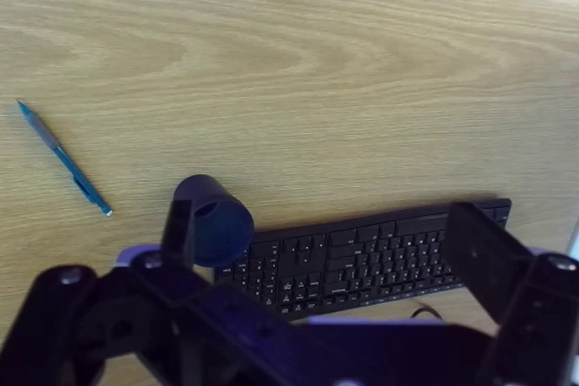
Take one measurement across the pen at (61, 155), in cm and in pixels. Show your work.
Physical size ≈ 14.3 cm
Edges: (19, 100), (108, 215)
Size in pixels = √((108 - 19)² + (215 - 100)²) = 145 px
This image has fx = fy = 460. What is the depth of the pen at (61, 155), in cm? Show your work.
Depth = focal length · physical size / size in pixels = 460 · 14.3 / 145 = 45.4 cm
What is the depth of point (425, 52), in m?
0.524
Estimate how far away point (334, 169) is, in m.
0.553
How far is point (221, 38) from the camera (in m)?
0.454
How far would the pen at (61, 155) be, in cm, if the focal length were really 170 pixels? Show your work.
Depth = focal length · physical size / size in pixels = 170 · 14.3 / 145 = 16.8 cm
